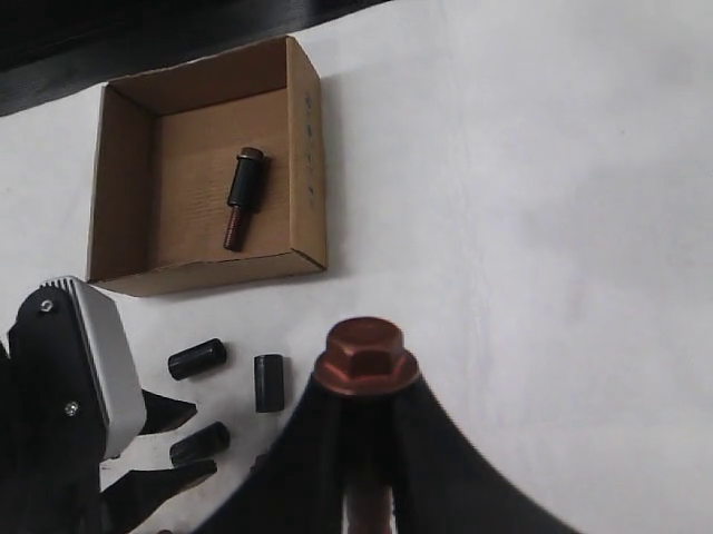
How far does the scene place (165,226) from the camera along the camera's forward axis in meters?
0.399

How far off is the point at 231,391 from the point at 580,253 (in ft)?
0.759

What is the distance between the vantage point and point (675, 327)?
0.291m

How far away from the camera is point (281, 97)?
40.2cm

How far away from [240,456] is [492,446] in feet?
0.506

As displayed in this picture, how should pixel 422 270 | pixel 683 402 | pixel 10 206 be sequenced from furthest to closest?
pixel 10 206, pixel 422 270, pixel 683 402

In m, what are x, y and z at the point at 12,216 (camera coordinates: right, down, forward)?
(-0.283, -0.023, 0.449)

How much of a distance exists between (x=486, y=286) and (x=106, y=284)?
0.238 m

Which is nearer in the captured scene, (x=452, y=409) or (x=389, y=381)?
(x=389, y=381)

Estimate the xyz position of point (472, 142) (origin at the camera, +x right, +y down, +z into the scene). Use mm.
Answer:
(71, -65, 350)

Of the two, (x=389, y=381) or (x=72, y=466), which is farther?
(x=72, y=466)

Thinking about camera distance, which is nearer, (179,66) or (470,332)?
(470,332)

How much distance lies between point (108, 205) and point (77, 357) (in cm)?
19.7

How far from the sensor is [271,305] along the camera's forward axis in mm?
362

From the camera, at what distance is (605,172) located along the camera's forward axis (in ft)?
1.053

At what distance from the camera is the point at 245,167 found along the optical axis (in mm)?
373

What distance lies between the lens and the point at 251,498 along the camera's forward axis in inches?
2.87

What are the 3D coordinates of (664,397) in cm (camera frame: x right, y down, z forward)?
(15.6, 7.9, 28.4)

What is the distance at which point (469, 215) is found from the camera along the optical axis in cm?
33.8

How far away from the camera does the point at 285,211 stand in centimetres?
37.6

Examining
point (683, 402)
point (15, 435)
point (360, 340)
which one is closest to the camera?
point (360, 340)

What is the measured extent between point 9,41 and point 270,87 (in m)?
0.287

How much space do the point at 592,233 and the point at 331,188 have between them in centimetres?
16.5
